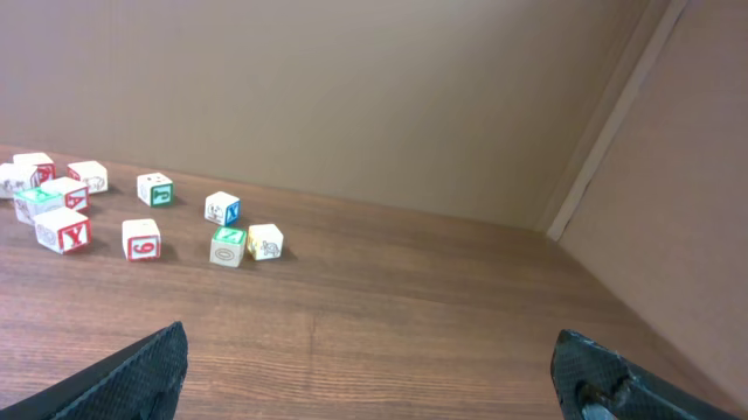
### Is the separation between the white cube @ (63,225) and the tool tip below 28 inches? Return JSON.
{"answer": true}

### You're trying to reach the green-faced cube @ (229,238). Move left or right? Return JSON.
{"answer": "left"}

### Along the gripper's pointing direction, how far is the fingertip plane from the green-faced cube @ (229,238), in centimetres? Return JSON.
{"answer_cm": 28.0}

